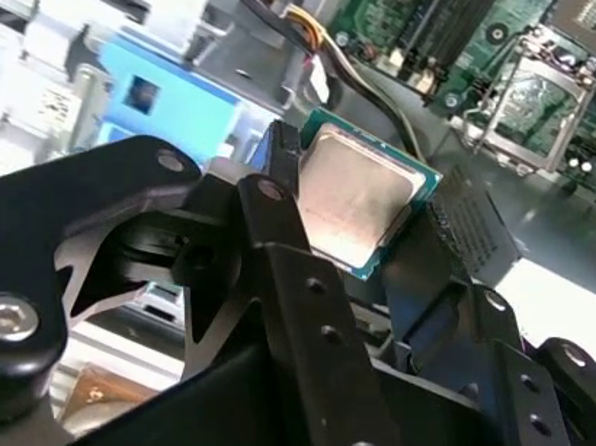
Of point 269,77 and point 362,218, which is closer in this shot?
point 362,218

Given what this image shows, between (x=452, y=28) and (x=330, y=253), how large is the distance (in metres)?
0.21

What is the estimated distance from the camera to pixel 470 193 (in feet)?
0.94

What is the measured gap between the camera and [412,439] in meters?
0.08

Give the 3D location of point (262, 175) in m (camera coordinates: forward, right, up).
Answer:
(0.117, -0.007, 0.010)

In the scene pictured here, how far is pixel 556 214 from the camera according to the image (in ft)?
0.98

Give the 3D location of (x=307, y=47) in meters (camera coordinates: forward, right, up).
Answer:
(0.260, 0.004, 0.079)

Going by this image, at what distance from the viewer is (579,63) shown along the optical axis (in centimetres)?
31.7

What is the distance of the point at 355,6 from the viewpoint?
1.025 feet

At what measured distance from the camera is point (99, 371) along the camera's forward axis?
1.534 ft

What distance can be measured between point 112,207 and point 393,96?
10.81 inches

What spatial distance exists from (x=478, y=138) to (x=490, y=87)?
0.098 ft

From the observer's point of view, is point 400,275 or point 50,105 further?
point 50,105

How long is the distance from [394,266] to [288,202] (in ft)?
0.17

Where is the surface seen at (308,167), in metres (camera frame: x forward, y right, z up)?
(0.146, 0.003, 0.014)

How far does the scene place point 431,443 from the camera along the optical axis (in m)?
0.08

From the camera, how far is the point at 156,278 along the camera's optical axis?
4.22 inches

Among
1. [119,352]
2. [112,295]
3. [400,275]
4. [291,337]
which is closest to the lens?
[291,337]

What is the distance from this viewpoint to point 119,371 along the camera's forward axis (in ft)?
1.53

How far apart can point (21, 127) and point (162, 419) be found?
16.7 centimetres

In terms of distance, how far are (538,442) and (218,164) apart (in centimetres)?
8.0

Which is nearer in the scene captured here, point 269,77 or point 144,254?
point 144,254

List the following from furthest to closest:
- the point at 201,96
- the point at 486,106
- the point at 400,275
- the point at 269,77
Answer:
the point at 486,106, the point at 269,77, the point at 201,96, the point at 400,275
